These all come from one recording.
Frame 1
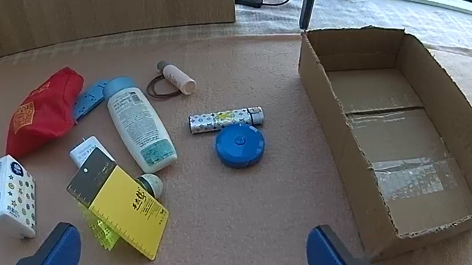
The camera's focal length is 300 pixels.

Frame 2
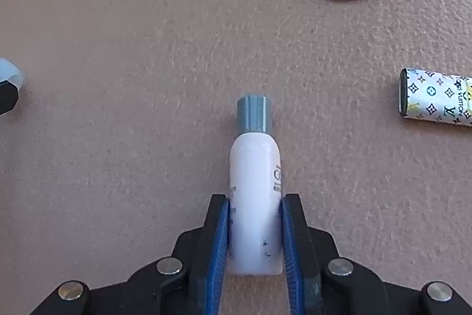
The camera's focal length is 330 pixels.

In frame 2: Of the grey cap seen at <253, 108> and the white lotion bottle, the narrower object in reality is the grey cap.
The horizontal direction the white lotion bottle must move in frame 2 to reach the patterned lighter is right.
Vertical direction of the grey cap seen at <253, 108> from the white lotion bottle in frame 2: up
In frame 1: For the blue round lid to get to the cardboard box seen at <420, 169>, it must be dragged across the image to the right.
